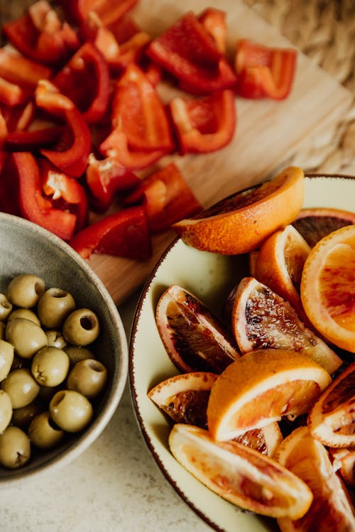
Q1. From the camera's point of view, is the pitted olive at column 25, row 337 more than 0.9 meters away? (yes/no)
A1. No

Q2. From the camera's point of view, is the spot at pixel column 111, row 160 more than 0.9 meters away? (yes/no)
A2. No

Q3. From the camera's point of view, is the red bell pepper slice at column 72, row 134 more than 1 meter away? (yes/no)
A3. No

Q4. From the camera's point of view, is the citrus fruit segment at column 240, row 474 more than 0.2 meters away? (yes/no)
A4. Yes

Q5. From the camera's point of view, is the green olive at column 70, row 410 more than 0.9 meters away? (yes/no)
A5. No

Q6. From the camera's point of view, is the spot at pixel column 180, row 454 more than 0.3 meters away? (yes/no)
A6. Yes

